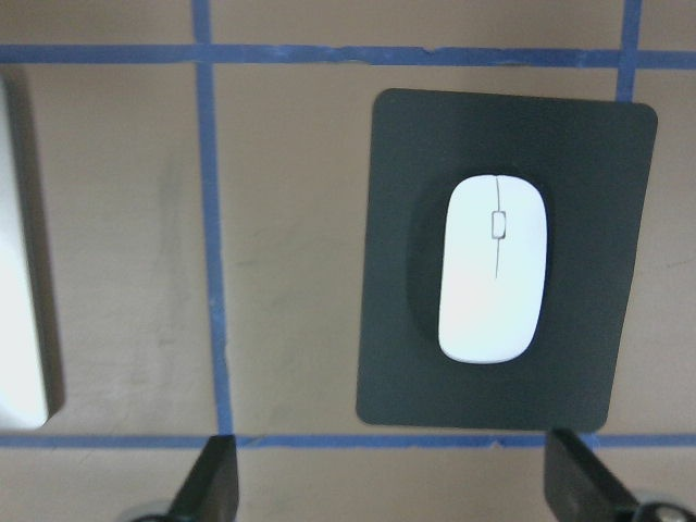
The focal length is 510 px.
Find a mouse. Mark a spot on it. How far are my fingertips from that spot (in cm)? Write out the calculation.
Where the fingertips would meet: pixel (387, 444), depth ~ 16.0 cm
Mouse: pixel (494, 255), depth ~ 28.3 cm
Ahead = object depth - fingertip depth = 28.3 - 16.0 = 12.3 cm
Right of the fingertips ~ 6.9 cm
Down from the fingertips ~ -6.2 cm
Straight-line distance = sqrt(ahead**2 + right**2 + down**2) = sqrt(12.3**2 + 6.9**2 + (-6.2)**2) = 15.4 cm
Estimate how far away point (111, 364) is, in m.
0.314
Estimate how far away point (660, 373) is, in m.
0.325
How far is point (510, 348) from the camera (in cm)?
29.8
